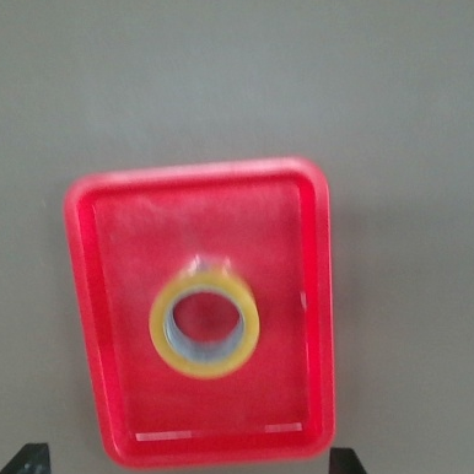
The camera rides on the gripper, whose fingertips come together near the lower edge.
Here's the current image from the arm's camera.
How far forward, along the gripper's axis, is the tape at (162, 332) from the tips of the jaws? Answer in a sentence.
The tape at (162, 332) lies ahead of the gripper tips, along the gripper axis, by 323 mm.
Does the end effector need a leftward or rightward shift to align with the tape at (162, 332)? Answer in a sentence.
Horizontally, the tape at (162, 332) is offset from the gripper to the left.
